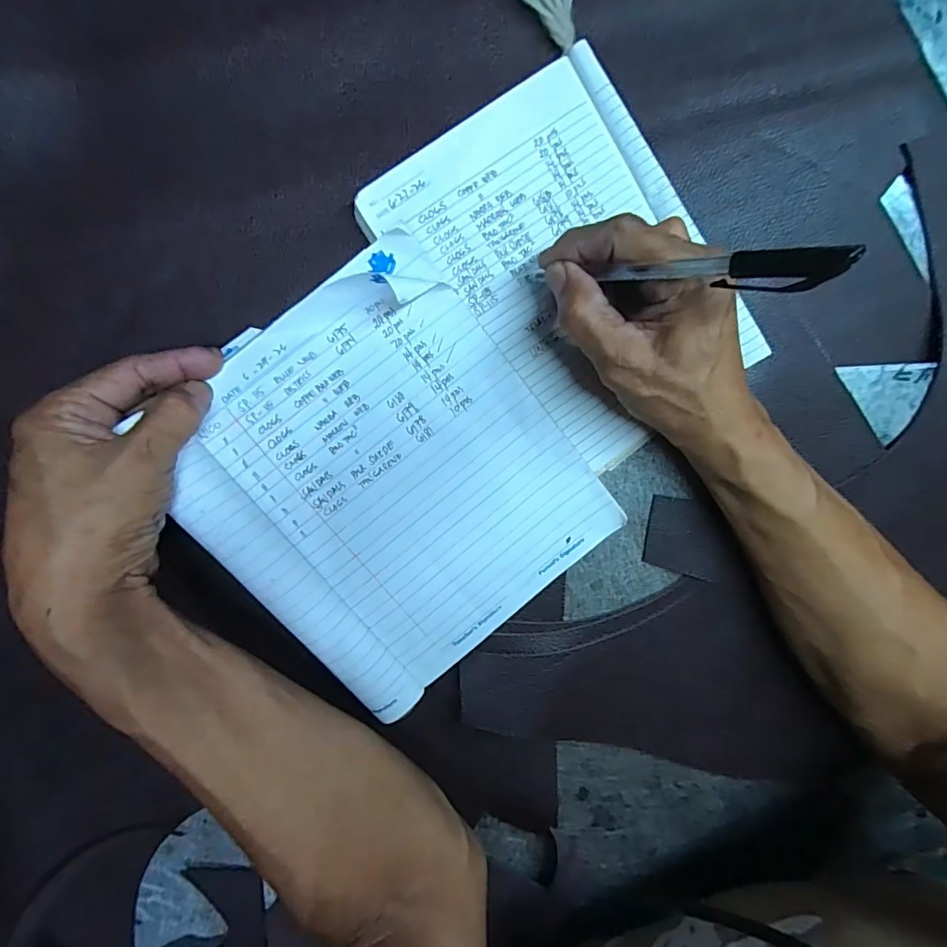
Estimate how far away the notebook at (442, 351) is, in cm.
27.0
